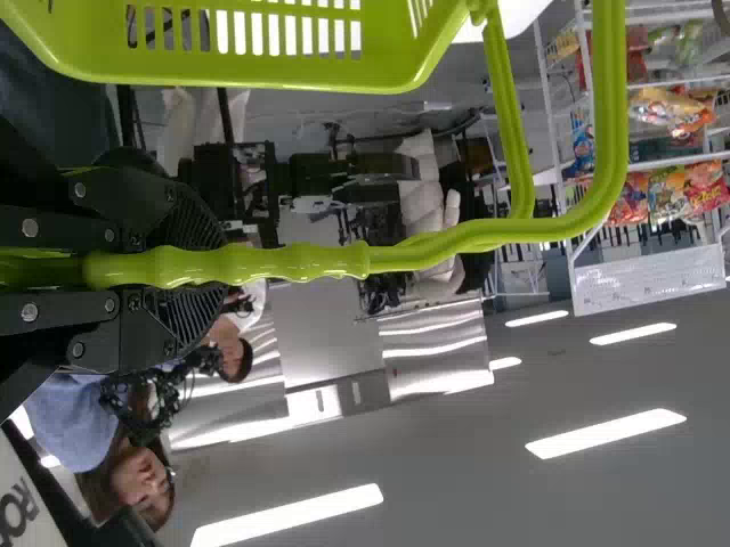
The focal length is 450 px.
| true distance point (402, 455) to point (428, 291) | 1.34 meters |
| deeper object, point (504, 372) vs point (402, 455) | point (504, 372) |
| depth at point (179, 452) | 3.92 meters |
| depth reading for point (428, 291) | 3.66 meters |
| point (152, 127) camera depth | 2.81 meters |
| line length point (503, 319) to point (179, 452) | 6.16 meters |
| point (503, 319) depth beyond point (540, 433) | 4.77 meters |
